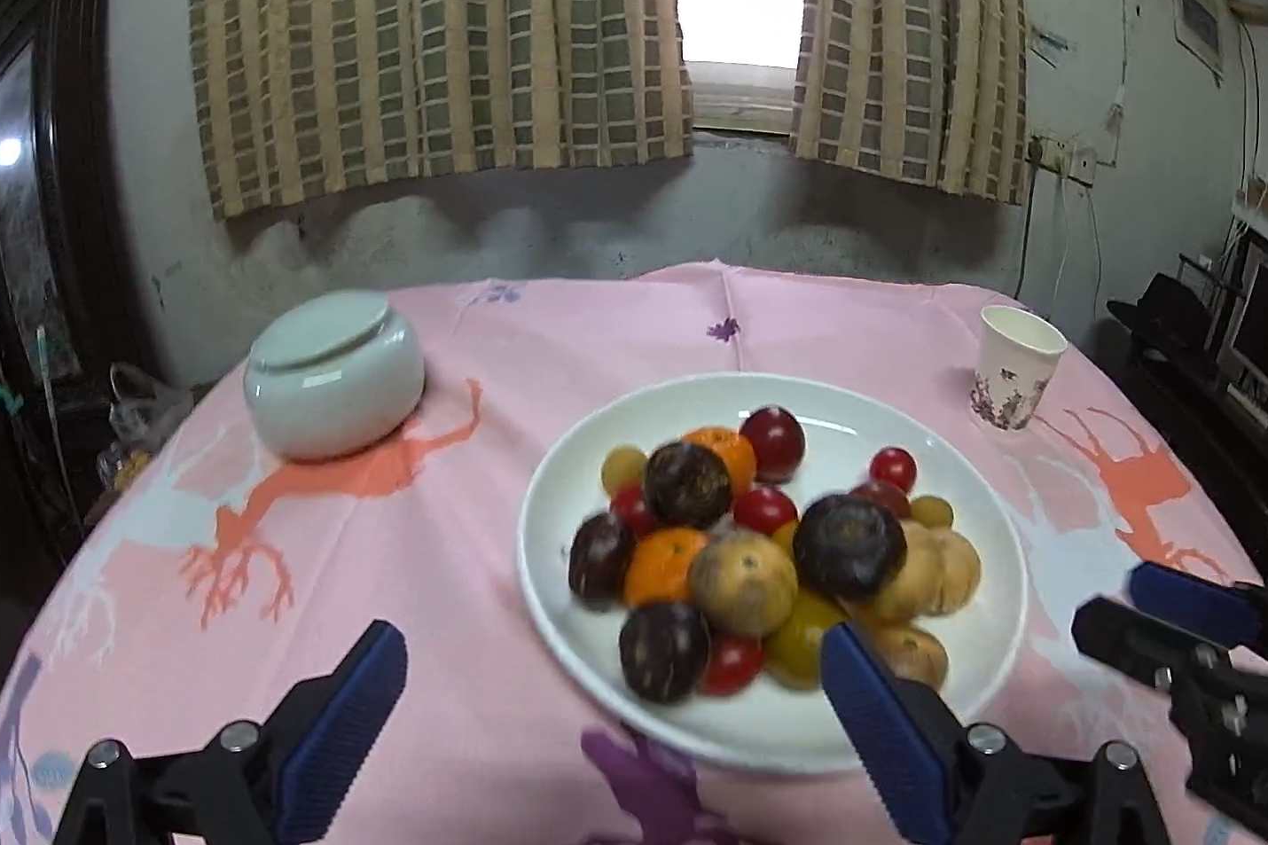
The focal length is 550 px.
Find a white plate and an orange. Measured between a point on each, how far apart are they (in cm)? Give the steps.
White plate: pixel (770, 728), depth ≈ 19.2 cm
Orange: pixel (726, 451), depth ≈ 27.0 cm
Gap in the image plane ≈ 11.2 cm
Depth gap = 27.0 − 19.2 = 7.8 cm
Total distance = √(gap in the image plane² + depth gap²) = √(11.2² + 7.8²) = 13.6 cm
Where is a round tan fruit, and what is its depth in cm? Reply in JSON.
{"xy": [741, 575], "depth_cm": 18.5}
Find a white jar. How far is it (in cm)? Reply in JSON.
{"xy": [332, 379], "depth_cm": 31.0}
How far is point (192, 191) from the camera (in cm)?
80.5
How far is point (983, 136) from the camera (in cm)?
60.7
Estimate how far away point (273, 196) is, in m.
0.749
